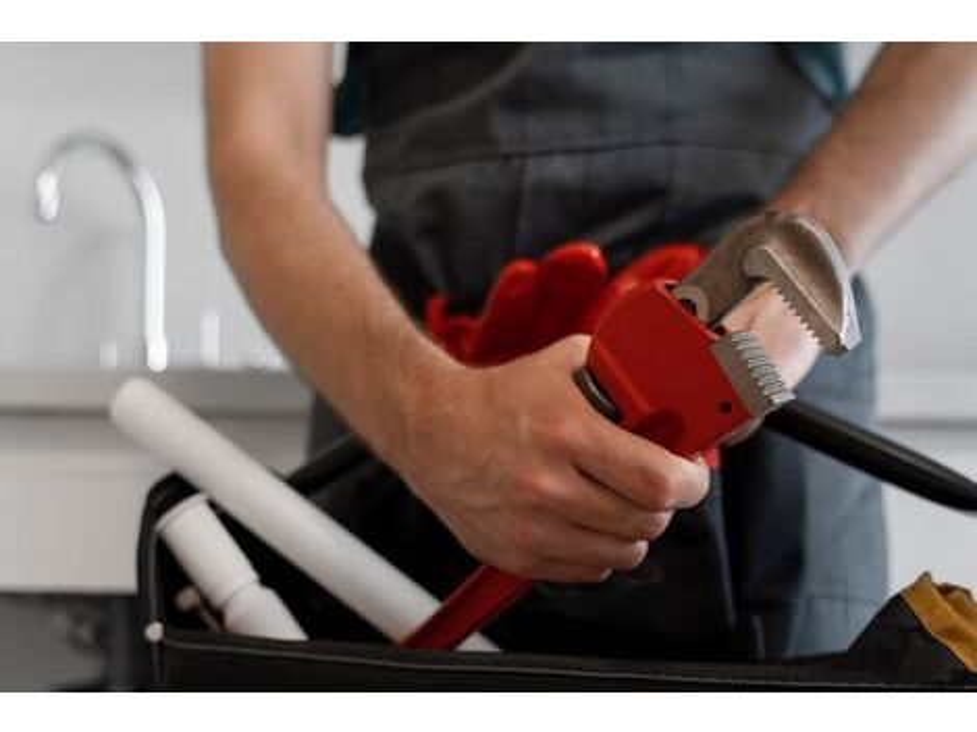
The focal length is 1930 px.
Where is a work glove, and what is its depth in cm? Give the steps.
Location: (549, 300)
Edges: (435, 340), (701, 248)
Size in pixels = √((701 − 435)² + (340 − 248)²) = 281 px
Actual size ≈ 18.0 cm
Distance from the camera = focal length × actual size ÷ size in pixels = 1930 × 18.0 ÷ 281 = 123.6 cm
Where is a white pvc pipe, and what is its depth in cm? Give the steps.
Location: (277, 512)
Edges: (119, 391), (493, 649)
Size in pixels = √((493 − 119)² + (649 − 391)²) = 454 px
Actual size ≈ 28.9 cm
Distance from the camera = focal length × actual size ÷ size in pixels = 1930 × 28.9 ÷ 454 = 122.9 cm
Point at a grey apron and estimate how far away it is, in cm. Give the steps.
Location: (628, 198)
Edges: (508, 44), (757, 656)
Size in pixels = √((757 − 508)² + (656 − 44)²) = 661 px
Actual size ≈ 49.6 cm
Distance from the camera = focal length × actual size ÷ size in pixels = 1930 × 49.6 ÷ 661 = 144.8 cm
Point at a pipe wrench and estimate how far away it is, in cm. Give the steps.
Location: (689, 367)
Edges: (410, 645), (822, 229)
Size in pixels = √((822 − 410)² + (645 − 229)²) = 585 px
Actual size ≈ 30.8 cm
Distance from the camera = focal length × actual size ÷ size in pixels = 1930 × 30.8 ÷ 585 = 101.6 cm
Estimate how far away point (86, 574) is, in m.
1.773
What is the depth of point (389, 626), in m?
1.225
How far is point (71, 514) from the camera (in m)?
1.766
